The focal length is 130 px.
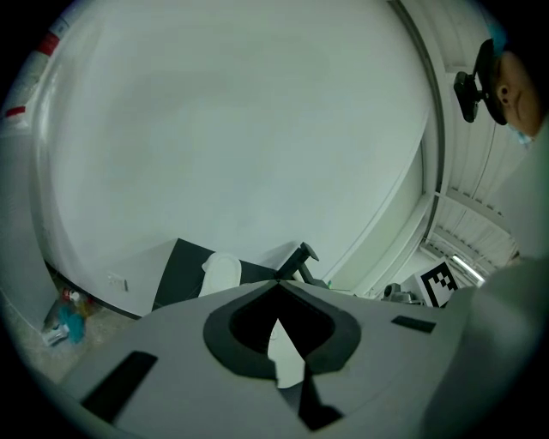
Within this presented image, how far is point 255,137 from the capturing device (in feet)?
0.922

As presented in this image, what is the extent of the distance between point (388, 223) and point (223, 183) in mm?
1663

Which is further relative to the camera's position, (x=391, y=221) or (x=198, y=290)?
(x=391, y=221)

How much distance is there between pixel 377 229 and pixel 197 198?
1.491m

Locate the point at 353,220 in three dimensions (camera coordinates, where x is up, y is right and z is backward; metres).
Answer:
(-0.012, 0.381, -0.574)

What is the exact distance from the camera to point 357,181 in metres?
0.467

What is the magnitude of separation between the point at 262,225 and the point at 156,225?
312 millimetres

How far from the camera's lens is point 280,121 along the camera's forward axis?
28.0 centimetres

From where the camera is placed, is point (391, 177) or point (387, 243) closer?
point (391, 177)

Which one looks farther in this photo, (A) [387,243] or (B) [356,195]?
(A) [387,243]

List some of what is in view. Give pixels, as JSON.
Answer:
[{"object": "soap dish", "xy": [222, 273]}]

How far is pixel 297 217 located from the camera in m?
0.439

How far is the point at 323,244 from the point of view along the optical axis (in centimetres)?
56.7

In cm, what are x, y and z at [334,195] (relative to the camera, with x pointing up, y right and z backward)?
(8.5, 22.3, -45.7)

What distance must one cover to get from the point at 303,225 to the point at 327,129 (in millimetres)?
325

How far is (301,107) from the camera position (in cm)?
27.7

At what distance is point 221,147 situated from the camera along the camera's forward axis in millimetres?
266

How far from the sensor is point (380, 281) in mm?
1620
